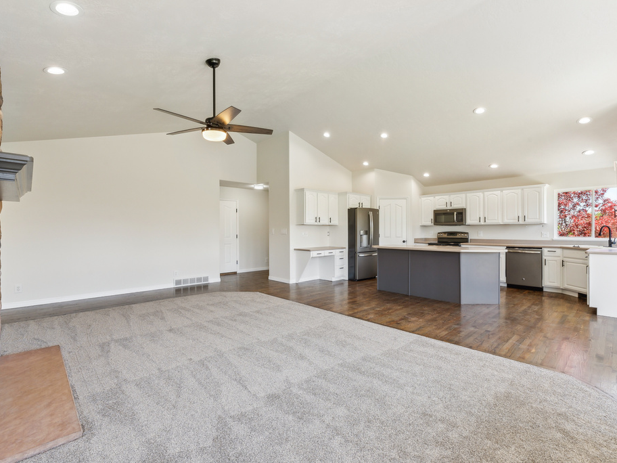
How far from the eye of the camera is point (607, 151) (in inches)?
214

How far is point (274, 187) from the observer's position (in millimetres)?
7414

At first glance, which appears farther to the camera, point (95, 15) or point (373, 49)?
point (373, 49)

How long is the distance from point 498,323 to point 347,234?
407 cm

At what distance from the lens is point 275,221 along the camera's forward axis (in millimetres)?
7457

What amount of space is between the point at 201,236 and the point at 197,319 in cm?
295

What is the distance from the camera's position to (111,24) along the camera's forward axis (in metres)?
2.58

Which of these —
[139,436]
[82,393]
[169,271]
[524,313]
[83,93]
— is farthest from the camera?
[169,271]

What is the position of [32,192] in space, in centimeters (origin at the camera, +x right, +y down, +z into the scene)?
(-434, -61, 504)

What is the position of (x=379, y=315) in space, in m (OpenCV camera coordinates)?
(0.96, 1.13, 4.39)

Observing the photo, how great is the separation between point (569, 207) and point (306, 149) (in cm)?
546

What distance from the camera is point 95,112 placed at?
439 centimetres

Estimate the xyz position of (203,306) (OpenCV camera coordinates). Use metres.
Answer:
(-1.59, 1.14, 4.85)

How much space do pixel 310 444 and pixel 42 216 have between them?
560 cm

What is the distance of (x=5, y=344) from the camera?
3315 millimetres

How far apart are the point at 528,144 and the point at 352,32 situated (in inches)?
152

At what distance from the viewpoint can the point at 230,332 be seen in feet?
12.0

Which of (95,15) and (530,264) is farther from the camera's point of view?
(530,264)

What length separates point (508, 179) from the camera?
7146 millimetres

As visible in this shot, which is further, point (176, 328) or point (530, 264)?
point (530, 264)

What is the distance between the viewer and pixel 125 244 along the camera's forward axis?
19.5 ft

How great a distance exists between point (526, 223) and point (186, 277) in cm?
714

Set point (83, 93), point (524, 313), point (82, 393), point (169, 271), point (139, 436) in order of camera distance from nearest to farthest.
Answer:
1. point (139, 436)
2. point (82, 393)
3. point (83, 93)
4. point (524, 313)
5. point (169, 271)
